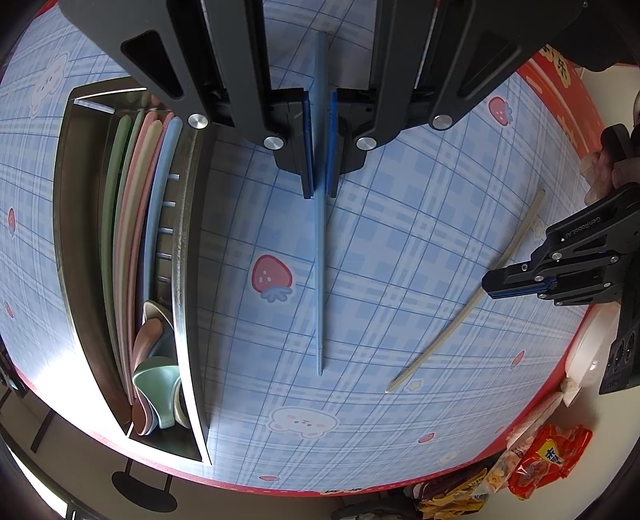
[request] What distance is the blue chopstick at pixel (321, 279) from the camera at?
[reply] 145 millimeters
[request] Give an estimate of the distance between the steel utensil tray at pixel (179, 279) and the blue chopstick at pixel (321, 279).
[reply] 80 millimeters
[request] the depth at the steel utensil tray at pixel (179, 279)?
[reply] 95 millimeters
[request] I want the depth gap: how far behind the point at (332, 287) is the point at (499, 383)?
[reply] 84 millimeters
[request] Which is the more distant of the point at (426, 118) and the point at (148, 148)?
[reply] The point at (148, 148)
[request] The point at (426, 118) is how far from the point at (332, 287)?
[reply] 109 millimeters
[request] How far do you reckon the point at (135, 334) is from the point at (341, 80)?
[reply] 218 millimeters
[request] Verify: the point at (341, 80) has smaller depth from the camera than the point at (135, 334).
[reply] Yes
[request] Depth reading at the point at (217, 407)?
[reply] 173 millimeters
